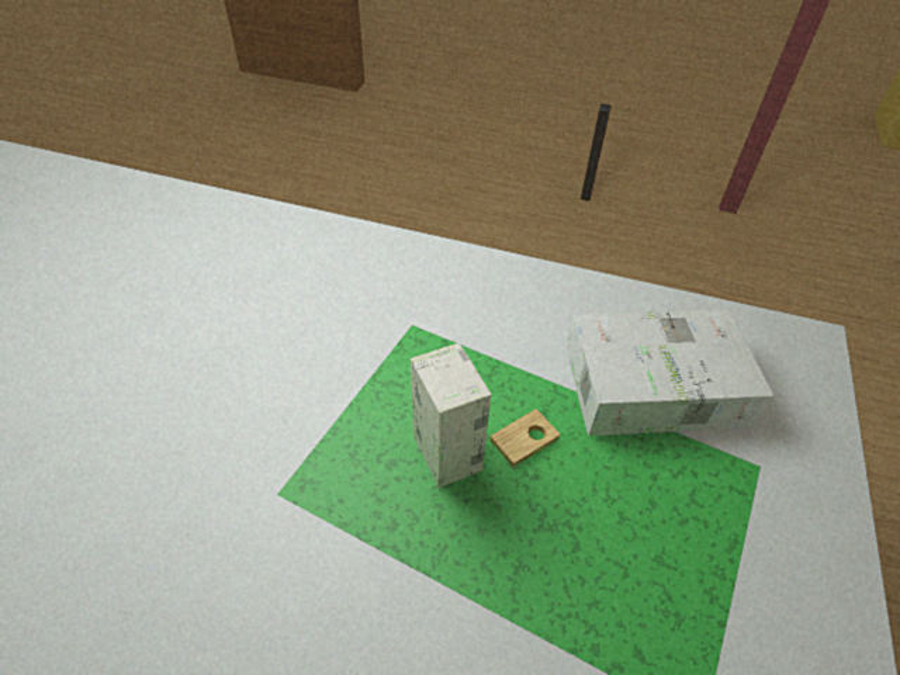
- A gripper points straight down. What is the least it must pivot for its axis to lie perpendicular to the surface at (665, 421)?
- 90 degrees.
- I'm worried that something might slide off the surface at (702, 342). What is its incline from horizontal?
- 0 degrees.
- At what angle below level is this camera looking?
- 48 degrees.
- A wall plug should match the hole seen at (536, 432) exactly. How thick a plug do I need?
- 2.2cm.
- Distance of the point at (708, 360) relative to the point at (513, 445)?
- 25.8cm.
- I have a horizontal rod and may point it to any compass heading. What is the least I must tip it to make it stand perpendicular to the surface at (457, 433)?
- 0 degrees.
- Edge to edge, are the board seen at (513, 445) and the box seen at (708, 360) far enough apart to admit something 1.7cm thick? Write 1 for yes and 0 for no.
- 1
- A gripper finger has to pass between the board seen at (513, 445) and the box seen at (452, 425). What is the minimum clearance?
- 2.6cm.
